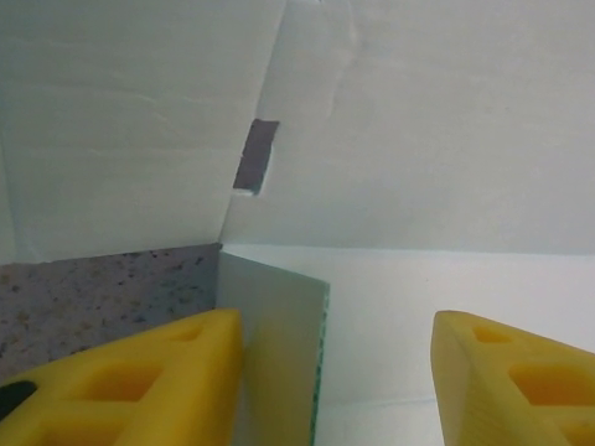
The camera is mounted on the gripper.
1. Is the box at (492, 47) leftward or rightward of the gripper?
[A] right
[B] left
A
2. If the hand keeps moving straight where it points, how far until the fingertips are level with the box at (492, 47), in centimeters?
2.0 centimeters.
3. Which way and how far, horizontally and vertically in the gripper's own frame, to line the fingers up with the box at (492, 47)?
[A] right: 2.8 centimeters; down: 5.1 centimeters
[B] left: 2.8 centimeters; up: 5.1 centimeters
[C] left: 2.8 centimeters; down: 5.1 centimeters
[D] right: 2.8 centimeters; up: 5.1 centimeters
D
